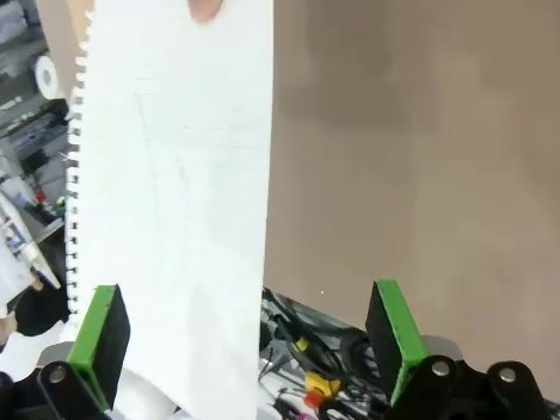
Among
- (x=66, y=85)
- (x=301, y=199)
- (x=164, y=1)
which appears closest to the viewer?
(x=164, y=1)

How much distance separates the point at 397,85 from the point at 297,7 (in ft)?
0.328

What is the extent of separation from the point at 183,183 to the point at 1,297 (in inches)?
93.76

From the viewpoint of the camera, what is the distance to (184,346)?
196 millimetres

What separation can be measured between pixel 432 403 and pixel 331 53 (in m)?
0.292

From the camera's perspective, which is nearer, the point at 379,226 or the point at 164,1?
the point at 164,1

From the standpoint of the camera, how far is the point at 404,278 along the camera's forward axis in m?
0.424

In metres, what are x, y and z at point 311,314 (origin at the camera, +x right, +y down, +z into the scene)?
(0.063, 0.213, 0.869)

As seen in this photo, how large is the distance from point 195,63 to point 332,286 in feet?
1.224

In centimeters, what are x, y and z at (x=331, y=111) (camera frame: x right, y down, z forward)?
(4.3, -8.3, 36.0)

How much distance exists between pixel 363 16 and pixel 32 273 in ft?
7.745

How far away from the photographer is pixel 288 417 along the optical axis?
3.638 ft

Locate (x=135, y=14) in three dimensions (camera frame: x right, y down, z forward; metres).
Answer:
(-0.073, -0.097, 0.195)

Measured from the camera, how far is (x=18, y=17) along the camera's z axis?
7.662 feet

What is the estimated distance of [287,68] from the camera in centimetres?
36.2

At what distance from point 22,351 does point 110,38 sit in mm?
2551

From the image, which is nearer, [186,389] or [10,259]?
[186,389]

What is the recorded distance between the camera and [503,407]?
0.085 m

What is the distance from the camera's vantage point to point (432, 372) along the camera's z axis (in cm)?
9.6

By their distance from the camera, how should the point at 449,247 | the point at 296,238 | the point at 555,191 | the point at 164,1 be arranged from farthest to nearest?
the point at 296,238 > the point at 449,247 > the point at 555,191 > the point at 164,1

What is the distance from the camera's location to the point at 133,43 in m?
0.198

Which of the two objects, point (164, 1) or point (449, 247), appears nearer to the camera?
point (164, 1)

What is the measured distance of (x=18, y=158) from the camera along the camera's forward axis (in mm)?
2018
